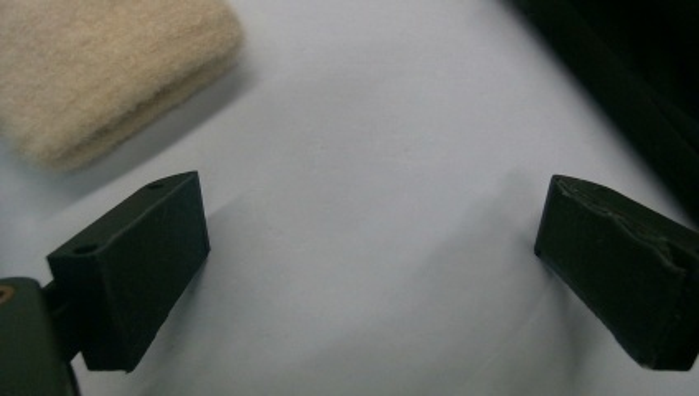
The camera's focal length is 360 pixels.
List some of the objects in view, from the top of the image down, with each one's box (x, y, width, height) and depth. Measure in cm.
1. beige folded towel: [0, 0, 242, 170], 9.5 cm
2. black object: [508, 0, 191, 223], 12.8 cm
3. black object: [0, 172, 209, 224], 6.6 cm
4. black object: [536, 177, 163, 193], 6.6 cm

